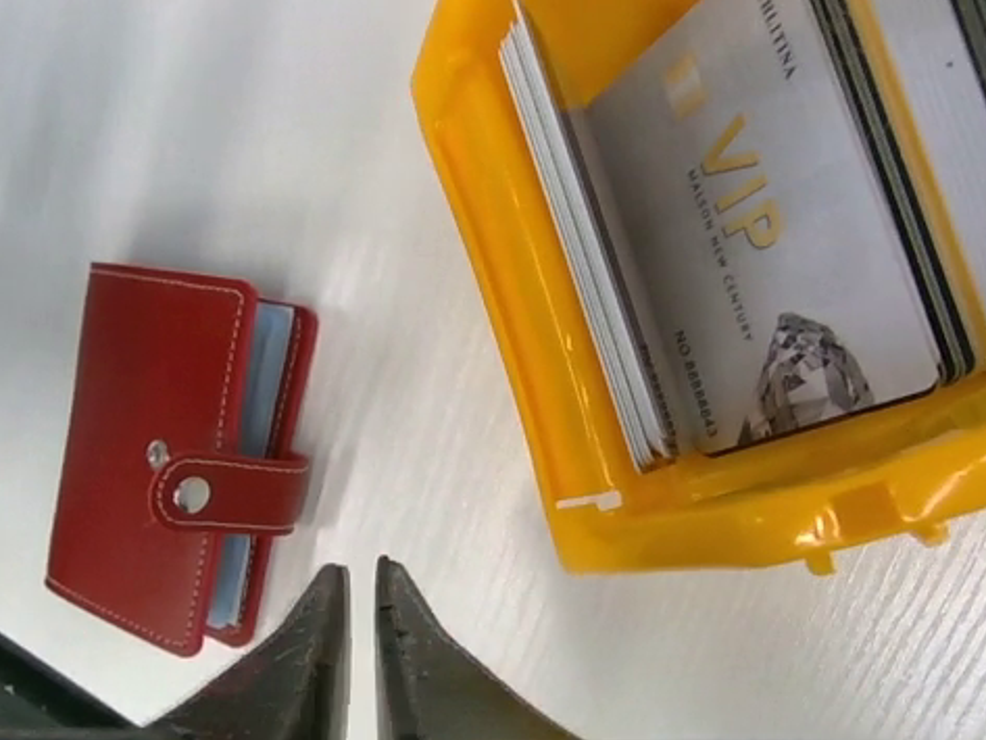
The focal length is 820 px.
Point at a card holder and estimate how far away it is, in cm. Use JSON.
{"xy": [182, 482], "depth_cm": 20.6}
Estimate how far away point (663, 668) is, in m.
0.198
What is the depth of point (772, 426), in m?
0.168
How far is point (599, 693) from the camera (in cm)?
20.5
